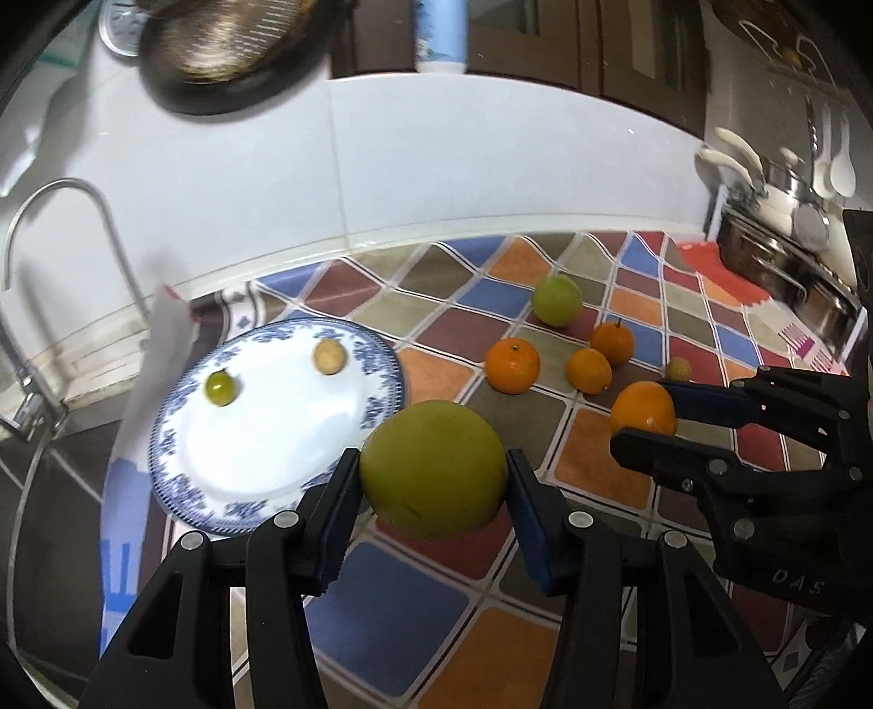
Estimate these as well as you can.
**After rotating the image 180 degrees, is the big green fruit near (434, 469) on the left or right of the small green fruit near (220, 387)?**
left

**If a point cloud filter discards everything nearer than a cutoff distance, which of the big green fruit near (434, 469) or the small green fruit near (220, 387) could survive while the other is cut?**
the small green fruit

